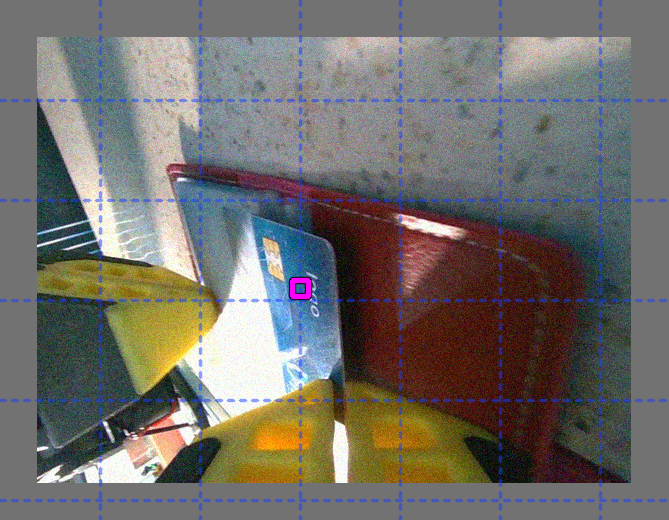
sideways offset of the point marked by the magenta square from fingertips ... Left: 0.010 metres
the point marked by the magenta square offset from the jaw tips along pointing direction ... 0.009 metres
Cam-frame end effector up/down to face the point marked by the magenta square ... Up
